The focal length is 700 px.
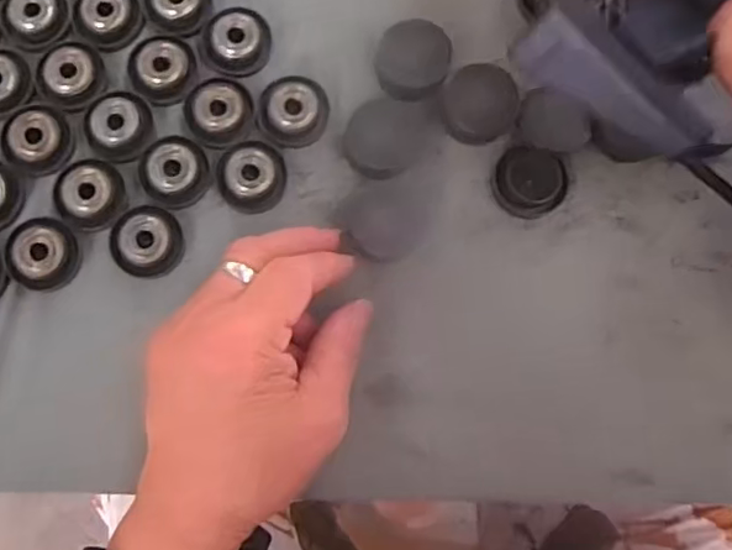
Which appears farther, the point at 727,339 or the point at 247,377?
the point at 727,339

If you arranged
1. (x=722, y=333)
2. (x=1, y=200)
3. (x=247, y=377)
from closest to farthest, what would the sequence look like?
(x=247, y=377) → (x=1, y=200) → (x=722, y=333)

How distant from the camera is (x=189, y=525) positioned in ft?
0.787

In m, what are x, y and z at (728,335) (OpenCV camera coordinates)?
(0.153, 0.026, 0.327)

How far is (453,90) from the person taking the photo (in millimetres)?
324

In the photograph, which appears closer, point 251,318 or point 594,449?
point 251,318

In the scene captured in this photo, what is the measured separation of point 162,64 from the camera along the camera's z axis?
0.314 meters

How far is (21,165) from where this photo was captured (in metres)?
0.297

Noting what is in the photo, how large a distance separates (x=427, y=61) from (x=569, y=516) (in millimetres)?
255

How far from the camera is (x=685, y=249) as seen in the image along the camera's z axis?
333 mm

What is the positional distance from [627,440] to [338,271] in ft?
0.473

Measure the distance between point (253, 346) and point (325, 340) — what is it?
3.9 cm

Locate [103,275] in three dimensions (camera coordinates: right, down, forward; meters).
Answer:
(-0.117, 0.000, 0.297)

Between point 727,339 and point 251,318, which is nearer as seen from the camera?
point 251,318

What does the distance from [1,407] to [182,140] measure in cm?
14.1

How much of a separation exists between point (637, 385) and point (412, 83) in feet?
0.538

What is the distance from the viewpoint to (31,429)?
28.7 cm

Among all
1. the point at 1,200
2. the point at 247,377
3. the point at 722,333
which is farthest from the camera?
the point at 722,333

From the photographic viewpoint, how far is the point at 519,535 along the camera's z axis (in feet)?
1.393

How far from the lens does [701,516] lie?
0.380 metres

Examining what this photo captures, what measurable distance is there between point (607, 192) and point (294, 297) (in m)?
0.160

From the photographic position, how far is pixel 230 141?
1.027 feet

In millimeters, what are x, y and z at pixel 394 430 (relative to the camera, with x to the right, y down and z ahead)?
(10, 67, 304)
